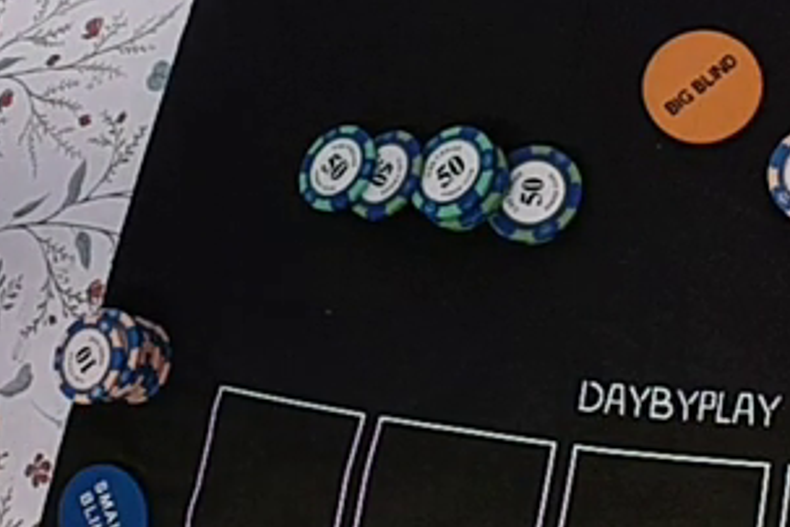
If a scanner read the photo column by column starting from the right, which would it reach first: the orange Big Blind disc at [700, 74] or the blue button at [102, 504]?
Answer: the orange Big Blind disc
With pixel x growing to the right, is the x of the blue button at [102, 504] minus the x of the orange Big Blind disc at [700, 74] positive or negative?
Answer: negative
